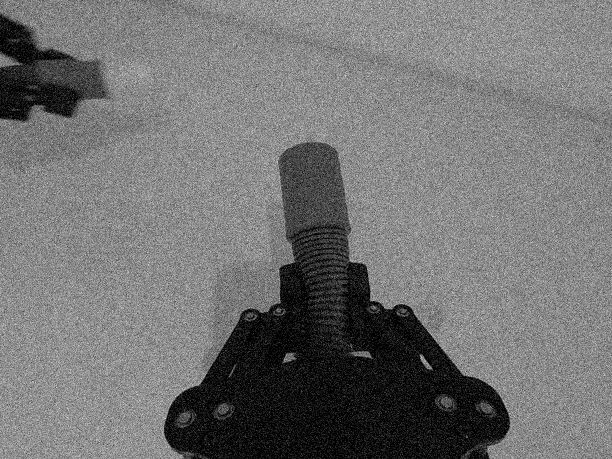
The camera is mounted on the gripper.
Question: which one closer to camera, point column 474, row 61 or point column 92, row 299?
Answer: point column 92, row 299

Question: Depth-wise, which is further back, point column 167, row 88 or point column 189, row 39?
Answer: point column 189, row 39

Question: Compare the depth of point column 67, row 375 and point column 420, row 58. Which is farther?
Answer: point column 420, row 58

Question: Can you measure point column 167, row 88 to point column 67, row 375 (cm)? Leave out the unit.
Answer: 26.8

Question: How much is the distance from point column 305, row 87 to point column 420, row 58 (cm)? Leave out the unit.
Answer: 13.5

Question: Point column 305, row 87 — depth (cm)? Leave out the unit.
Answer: 38.5

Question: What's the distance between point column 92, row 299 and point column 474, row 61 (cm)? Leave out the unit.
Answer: 40.7

